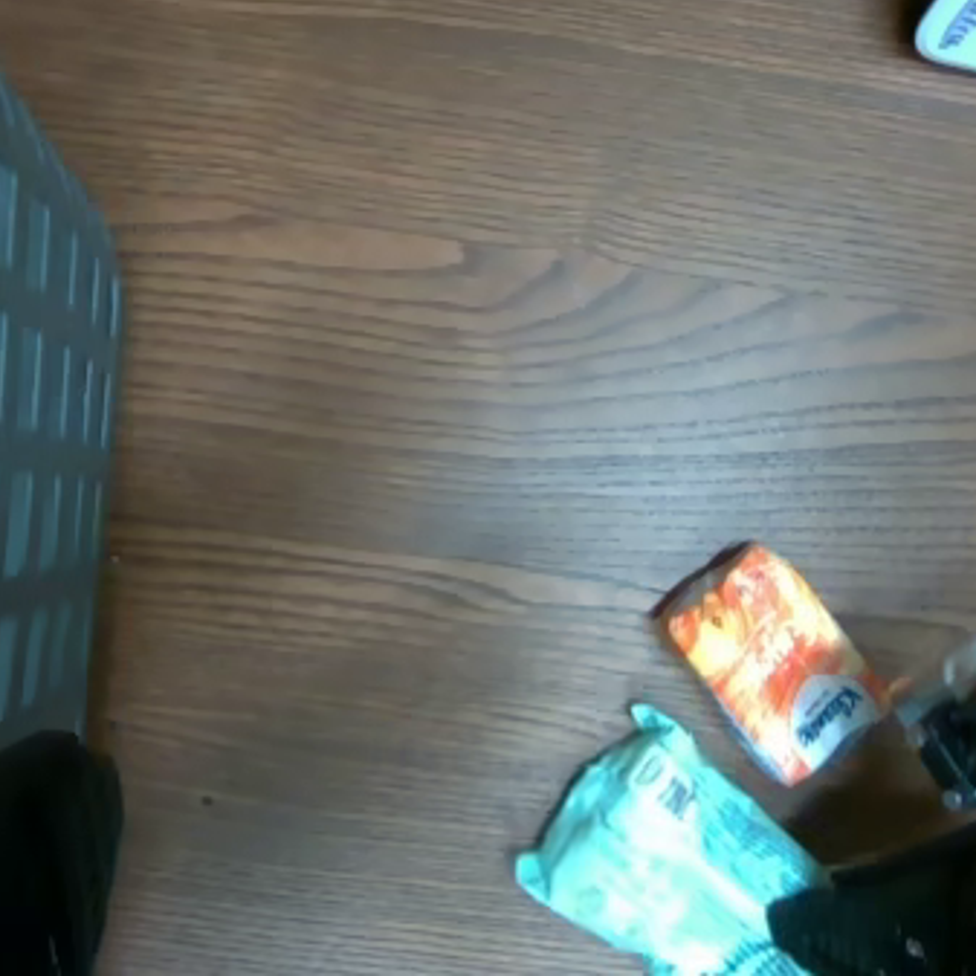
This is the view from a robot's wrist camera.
Looking at the image, the small orange packet at (771, 655) is positioned relative to the teal packet at (661, 861) in this vertical direction: up.
Answer: to be horizontally centred in the photo, the small orange packet at (771, 655) moves left.
